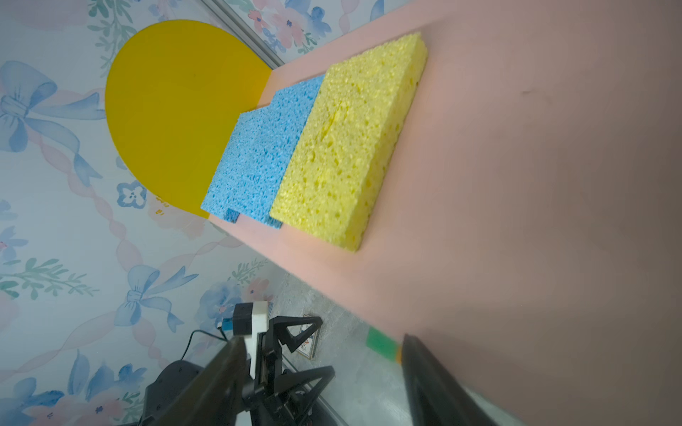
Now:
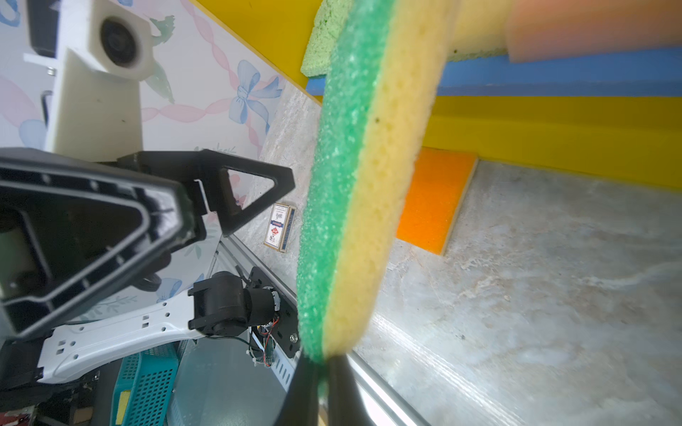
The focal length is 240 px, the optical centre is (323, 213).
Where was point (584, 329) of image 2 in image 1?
out of view
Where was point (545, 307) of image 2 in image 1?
out of view
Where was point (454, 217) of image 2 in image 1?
hidden
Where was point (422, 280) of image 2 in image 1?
hidden
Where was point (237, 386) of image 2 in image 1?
out of view
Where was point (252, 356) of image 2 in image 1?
out of view
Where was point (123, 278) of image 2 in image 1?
moved
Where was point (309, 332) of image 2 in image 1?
moved
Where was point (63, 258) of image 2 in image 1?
out of view
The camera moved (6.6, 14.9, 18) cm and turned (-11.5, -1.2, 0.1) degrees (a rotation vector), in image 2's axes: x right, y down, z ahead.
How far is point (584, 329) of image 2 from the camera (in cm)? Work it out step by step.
Same point in image 1: out of view, so can't triangulate
Estimated depth ~ 20.1 cm
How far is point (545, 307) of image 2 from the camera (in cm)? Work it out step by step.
Same point in image 1: out of view, so can't triangulate
Estimated depth ~ 21.9 cm
